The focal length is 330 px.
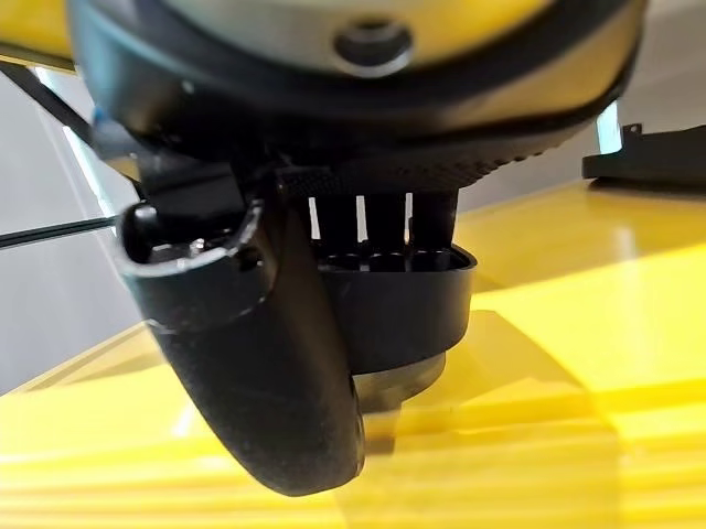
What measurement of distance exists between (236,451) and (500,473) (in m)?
0.081

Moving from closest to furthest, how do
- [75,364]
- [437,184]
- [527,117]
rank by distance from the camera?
1. [527,117]
2. [437,184]
3. [75,364]

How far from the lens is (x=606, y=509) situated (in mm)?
94

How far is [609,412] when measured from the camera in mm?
100

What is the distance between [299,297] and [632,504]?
0.111 m

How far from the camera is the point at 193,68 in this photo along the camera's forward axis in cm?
4.5

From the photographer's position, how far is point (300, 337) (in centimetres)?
6.4

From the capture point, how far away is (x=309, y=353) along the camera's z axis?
0.218 feet

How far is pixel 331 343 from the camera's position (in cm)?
7.1

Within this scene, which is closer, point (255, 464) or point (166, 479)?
point (255, 464)

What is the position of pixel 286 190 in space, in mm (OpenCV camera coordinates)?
(-12, -16, 63)

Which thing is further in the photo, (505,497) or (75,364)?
(75,364)

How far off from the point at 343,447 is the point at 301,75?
0.077 metres

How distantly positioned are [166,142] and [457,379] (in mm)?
117

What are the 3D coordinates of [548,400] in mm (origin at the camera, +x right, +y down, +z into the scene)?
(62, 40, 105)

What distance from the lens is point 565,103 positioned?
2.05 inches

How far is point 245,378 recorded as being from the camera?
0.064 m

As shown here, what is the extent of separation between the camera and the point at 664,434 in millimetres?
94

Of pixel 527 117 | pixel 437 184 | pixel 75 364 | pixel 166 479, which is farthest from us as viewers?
pixel 75 364

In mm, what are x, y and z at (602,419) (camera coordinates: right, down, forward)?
(75, 43, 100)

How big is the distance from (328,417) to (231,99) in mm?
63

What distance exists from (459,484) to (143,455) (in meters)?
0.141

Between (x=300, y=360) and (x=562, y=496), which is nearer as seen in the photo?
(x=300, y=360)
